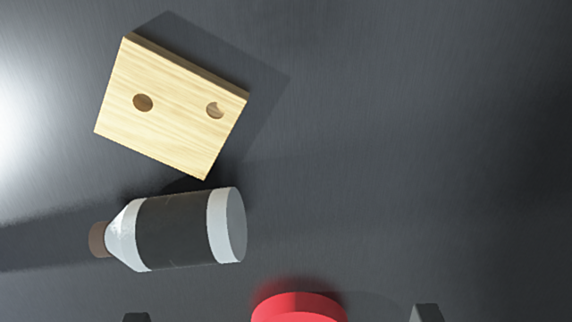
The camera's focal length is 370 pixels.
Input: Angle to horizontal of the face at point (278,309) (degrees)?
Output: 90°
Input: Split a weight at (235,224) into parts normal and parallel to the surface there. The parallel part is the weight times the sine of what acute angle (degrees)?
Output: 90°
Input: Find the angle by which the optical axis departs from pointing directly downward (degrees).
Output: 33°
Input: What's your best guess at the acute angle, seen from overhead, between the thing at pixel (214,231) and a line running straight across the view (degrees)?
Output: 10°
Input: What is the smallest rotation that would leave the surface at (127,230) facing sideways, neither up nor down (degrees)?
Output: 40°
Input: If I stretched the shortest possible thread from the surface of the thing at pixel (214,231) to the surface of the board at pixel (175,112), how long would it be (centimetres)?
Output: 0.9 centimeters
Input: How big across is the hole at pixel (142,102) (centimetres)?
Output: 1.5 centimeters
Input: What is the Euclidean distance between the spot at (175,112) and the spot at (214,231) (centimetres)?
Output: 9.1 centimeters
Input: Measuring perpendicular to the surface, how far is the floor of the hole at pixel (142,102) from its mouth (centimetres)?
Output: 1.3 centimeters
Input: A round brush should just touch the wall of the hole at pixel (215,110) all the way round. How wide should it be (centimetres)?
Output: 1.4 centimeters
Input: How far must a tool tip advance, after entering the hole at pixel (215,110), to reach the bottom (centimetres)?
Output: 0.4 centimeters
